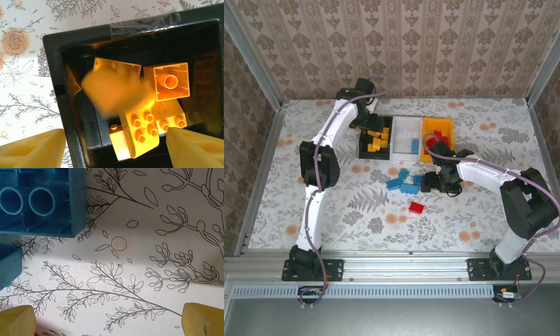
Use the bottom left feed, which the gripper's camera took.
Prompt: Quick one: point column 167, row 263 or point column 203, row 319, which is farther out from the camera? Tell me briefly.
Response: Point column 167, row 263 is farther.

Prompt: Next: point column 38, row 289 or point column 199, row 321, which is closer to the camera? Tell me briefly.
Response: Point column 199, row 321, I think.

Prompt: Depth order question: does point column 217, row 281 come after point column 25, row 274 going away from the camera?
Response: No.

Prompt: how far away is point column 124, row 182 from the camera in this shot
(Unit: centimeters) Tell me briefly.
Response: I'd estimate 9.7 centimeters.

